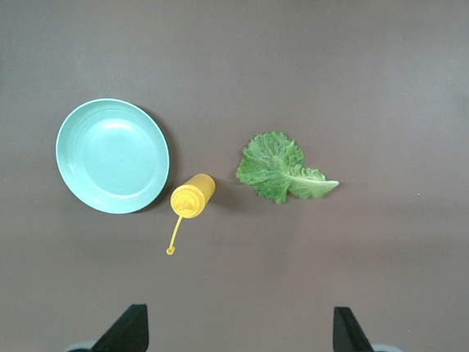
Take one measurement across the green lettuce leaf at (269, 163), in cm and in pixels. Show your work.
Physical size ≈ 14.2 cm
Edges: (248, 143), (307, 198)
Apparent size = sqrt((307 - 248)^2 + (198 - 143)^2) = 81 px
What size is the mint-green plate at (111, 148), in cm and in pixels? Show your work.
Physical size ≈ 19.9 cm
Edges: (112, 98), (112, 212)
Apparent size = 212 - 98 = 114 px
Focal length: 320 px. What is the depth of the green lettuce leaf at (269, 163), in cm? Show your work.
Depth = focal length * physical size / apparent size = 320 * 14.2 / 81 = 56.1 cm
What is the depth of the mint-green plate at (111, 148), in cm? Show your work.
Depth = focal length * physical size / apparent size = 320 * 19.9 / 114 = 55.9 cm
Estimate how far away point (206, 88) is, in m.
0.544
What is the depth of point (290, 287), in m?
0.620
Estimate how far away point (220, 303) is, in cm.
63.0
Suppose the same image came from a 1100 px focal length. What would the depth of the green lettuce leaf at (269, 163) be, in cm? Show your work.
Depth = focal length * physical size / apparent size = 1100 * 14.2 / 81 = 192.8 cm
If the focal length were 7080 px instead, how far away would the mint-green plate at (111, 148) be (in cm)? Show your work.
Depth = focal length * physical size / apparent size = 7080 * 19.9 / 114 = 1235.9 cm
